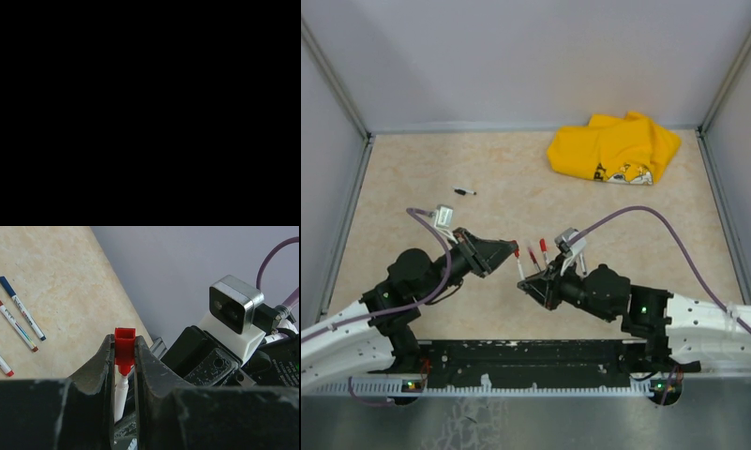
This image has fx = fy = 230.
Looking at this frame, how far are the fingertips from the brown-capped pen seen at (10, 318) (cm)?
=> ~31.2 cm
Determine if the end effector, advanced 40 cm along its pointing direction, would still be short of the blue-capped pen seen at (22, 309).
=> no
need to line the fingers up with the blue-capped pen seen at (22, 309), which way, left or right?
=> left
